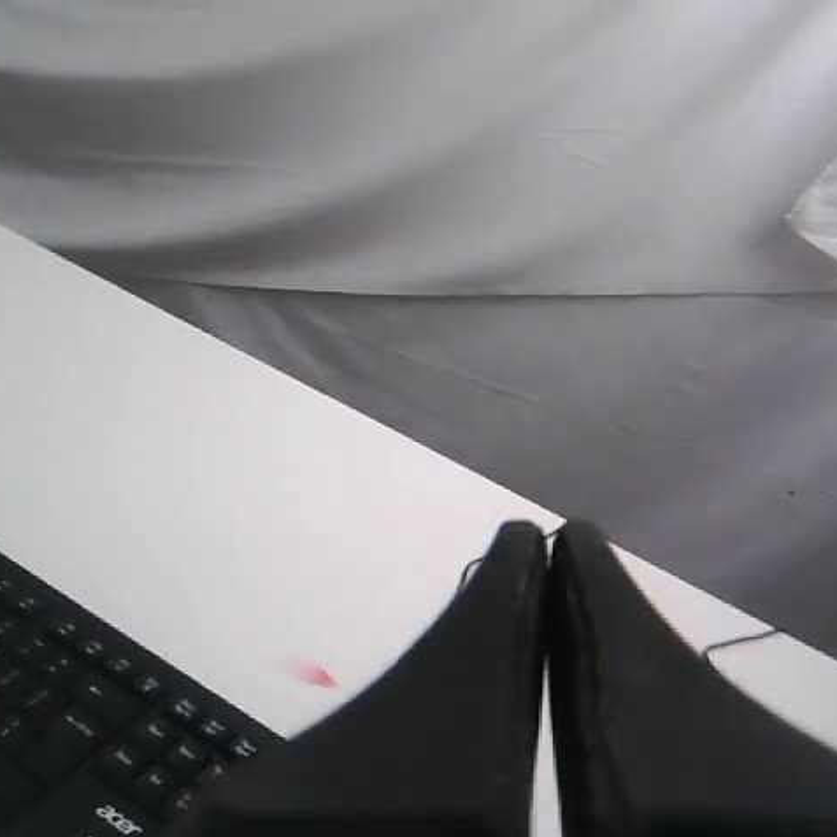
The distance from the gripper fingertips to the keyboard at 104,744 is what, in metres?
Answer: approximately 0.379 metres
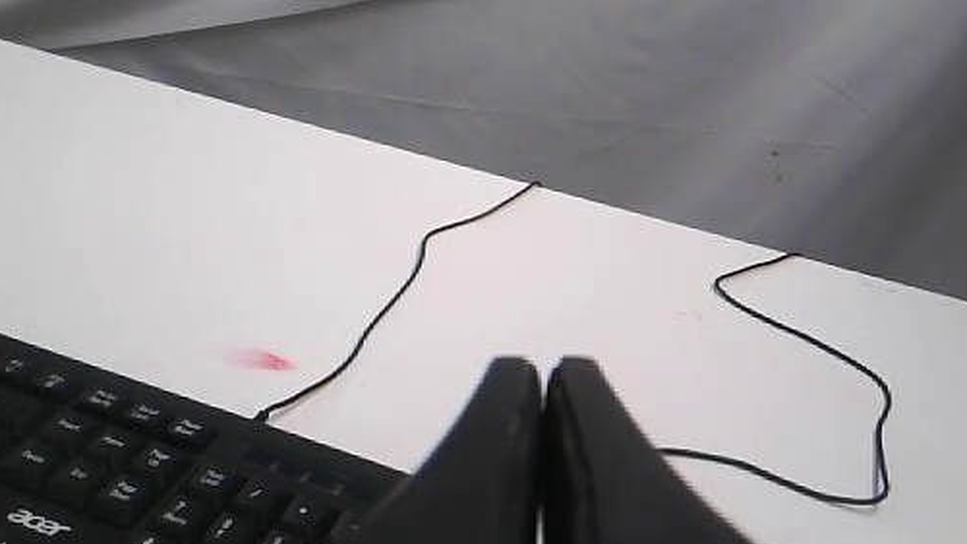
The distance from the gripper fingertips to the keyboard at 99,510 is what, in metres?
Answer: approximately 0.275 metres
